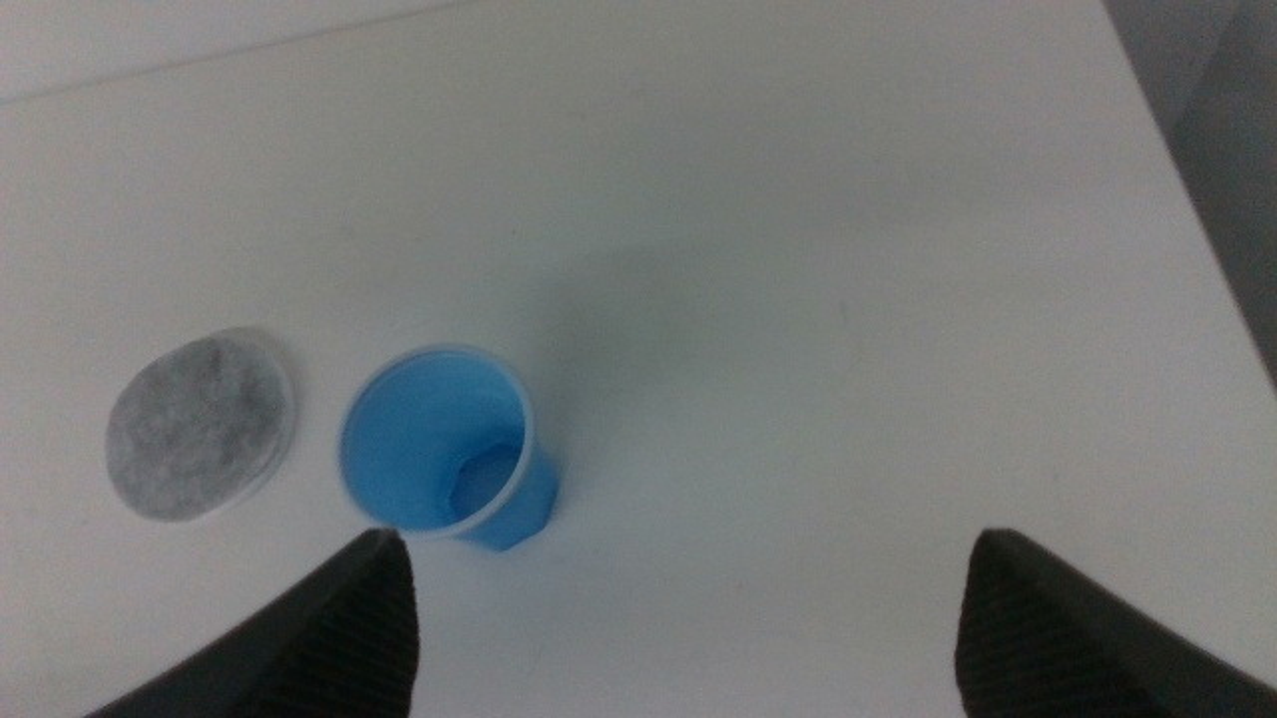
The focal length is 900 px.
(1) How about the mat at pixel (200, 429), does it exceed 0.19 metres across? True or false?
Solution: False.
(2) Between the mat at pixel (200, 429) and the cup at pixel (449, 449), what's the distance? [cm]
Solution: Around 13.2 centimetres.
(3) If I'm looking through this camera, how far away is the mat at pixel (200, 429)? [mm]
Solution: Around 414 millimetres.
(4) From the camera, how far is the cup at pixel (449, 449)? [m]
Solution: Around 0.365 metres.
